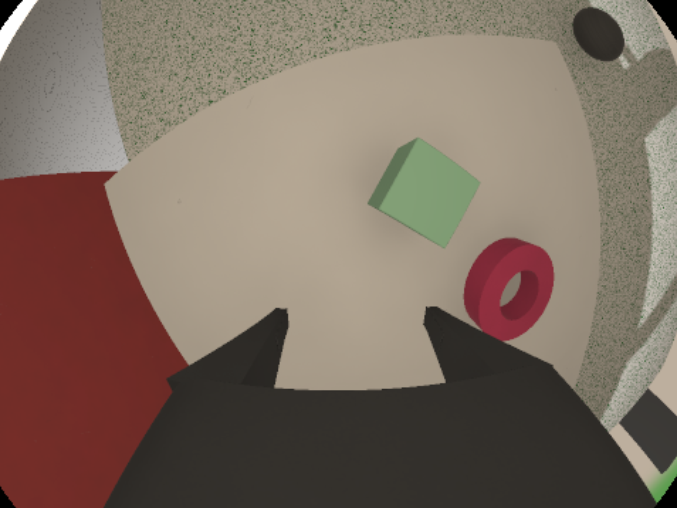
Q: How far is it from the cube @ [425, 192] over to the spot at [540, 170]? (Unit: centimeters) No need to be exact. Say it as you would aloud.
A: Ten centimetres.
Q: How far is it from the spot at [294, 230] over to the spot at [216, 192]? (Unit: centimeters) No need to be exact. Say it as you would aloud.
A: Five centimetres.
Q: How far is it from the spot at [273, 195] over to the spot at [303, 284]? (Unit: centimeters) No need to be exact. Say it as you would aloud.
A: Five centimetres.
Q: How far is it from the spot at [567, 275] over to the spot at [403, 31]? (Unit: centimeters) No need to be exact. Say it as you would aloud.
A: Twenty centimetres.
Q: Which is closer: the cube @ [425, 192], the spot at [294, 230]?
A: The cube @ [425, 192].
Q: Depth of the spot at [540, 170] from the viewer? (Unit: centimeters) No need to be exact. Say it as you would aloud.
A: Twelve centimetres.
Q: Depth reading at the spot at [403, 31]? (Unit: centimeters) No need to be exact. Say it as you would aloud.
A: Ten centimetres.
